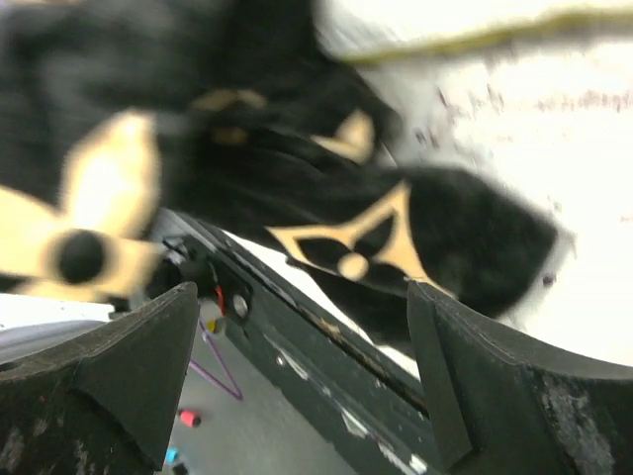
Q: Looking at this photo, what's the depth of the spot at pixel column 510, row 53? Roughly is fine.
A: Roughly 27 centimeters
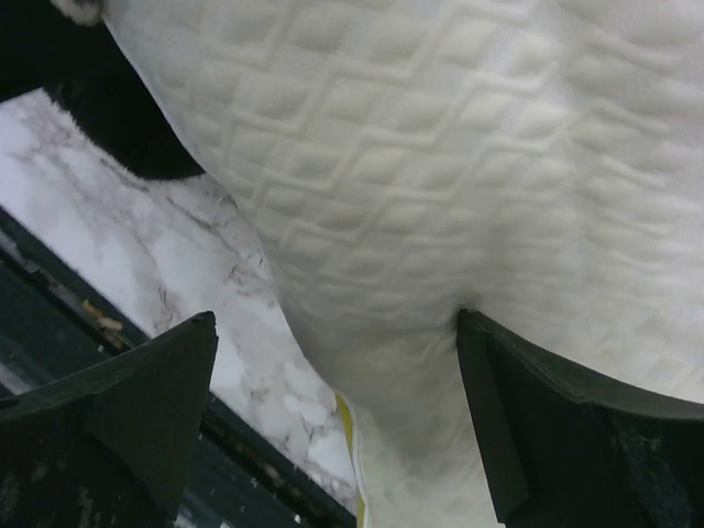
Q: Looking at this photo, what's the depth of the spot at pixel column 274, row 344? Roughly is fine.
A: Roughly 24 centimeters
